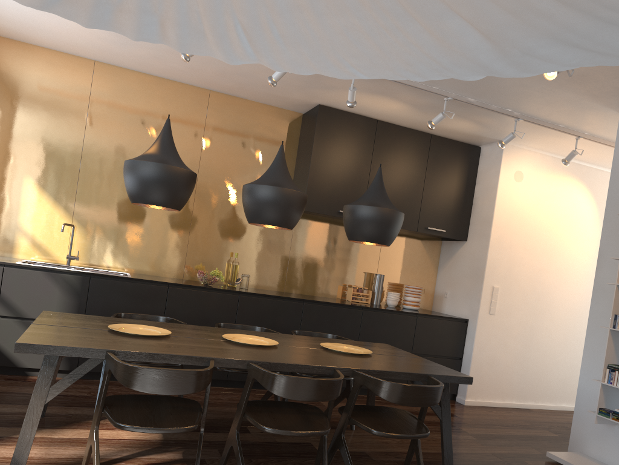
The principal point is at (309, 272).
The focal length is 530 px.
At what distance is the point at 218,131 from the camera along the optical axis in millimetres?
5367

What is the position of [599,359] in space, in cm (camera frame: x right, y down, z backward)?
(227, 68, -419)

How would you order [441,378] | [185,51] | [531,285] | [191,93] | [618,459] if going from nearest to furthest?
[185,51], [441,378], [618,459], [191,93], [531,285]

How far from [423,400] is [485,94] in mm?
2738

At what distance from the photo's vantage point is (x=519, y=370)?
5.84 meters

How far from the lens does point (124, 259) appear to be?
513 centimetres

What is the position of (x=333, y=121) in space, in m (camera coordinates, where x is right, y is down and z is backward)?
(0.24, -1.49, -5.29)

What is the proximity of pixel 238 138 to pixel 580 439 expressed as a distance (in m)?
4.12

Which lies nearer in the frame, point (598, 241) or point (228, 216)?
point (228, 216)

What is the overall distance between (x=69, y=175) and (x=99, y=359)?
2.93m

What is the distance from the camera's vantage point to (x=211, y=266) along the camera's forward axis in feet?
17.8

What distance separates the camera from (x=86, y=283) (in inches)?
172

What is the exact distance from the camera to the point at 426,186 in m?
5.71

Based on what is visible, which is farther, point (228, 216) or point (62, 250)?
point (228, 216)

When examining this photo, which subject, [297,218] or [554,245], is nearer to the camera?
[297,218]

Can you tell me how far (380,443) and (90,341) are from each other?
7.30 ft

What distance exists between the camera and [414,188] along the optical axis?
5.66 meters

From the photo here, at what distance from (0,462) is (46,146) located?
10.2ft

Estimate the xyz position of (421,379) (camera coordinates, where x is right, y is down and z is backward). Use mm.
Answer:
(658, 624, -3137)

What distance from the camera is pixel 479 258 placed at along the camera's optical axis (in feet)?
18.7

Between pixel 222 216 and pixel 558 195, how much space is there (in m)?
3.66

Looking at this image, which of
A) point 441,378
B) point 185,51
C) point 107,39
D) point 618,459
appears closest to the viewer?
point 185,51

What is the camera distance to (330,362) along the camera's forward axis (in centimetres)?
303
